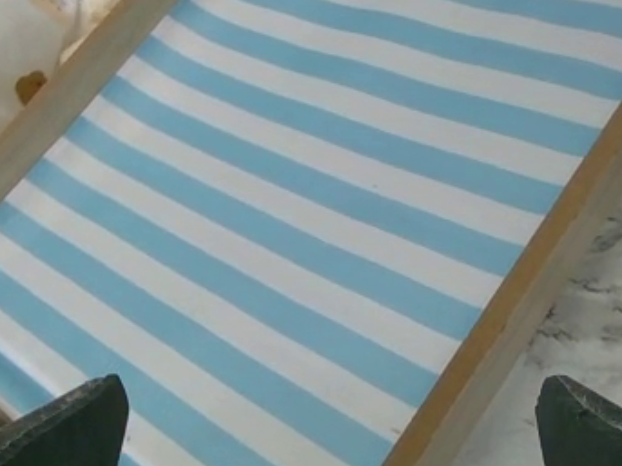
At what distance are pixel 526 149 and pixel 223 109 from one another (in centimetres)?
20.7

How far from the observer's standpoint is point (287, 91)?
47.6cm

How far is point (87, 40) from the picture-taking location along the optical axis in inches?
20.11

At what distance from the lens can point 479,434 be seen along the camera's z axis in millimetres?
404

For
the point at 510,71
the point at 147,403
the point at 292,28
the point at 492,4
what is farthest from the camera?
the point at 292,28

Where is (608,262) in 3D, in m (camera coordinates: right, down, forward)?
(0.184, 0.018, 0.430)

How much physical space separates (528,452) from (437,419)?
0.127 metres

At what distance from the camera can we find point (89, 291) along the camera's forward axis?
17.35 inches

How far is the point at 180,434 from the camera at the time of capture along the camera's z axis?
36.7cm

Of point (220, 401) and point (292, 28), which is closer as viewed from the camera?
point (220, 401)

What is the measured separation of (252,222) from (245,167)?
0.042m

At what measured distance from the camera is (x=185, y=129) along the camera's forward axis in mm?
491

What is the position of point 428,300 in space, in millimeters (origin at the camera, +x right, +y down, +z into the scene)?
(61, 35, 362)

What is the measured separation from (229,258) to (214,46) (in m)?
0.175

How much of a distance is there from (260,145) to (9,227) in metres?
0.178

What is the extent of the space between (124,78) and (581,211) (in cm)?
34.0

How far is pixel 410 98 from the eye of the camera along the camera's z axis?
1.420 feet

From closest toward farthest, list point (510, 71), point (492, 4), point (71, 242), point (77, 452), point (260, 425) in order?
point (77, 452)
point (260, 425)
point (510, 71)
point (492, 4)
point (71, 242)

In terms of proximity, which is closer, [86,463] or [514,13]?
[86,463]

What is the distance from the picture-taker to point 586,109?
37.6cm

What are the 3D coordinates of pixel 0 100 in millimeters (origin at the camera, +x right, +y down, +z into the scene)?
(-259, -110, 622)

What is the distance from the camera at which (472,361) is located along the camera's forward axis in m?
0.302

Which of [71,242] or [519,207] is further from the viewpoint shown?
[71,242]
